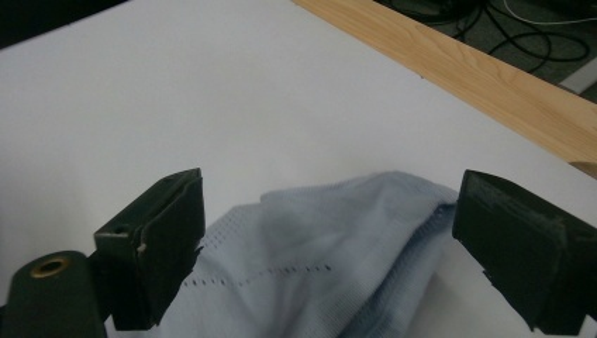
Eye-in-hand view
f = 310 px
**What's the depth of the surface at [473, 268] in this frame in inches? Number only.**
7.3

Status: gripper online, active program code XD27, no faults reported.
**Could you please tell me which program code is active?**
The active program code is XD27.

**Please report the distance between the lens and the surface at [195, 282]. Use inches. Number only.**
6.9

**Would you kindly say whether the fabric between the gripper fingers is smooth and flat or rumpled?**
The fabric is rumpled, with visible folds.

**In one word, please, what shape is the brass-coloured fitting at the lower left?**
Round.

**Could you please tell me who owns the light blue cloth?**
I'm sorry, but I can't tell from the photo who owns the cloth.

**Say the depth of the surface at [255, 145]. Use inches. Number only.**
10.2

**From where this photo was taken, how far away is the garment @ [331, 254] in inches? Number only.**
7.0

